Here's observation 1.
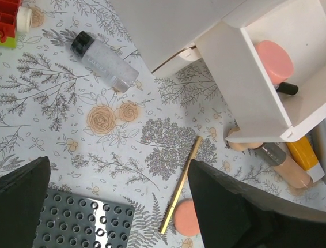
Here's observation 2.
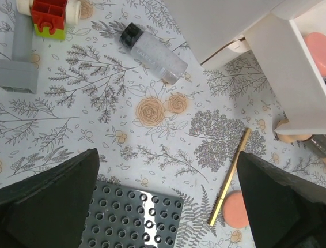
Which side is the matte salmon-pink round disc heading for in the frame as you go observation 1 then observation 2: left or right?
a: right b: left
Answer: a
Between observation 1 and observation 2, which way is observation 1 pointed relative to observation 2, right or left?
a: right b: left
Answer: a
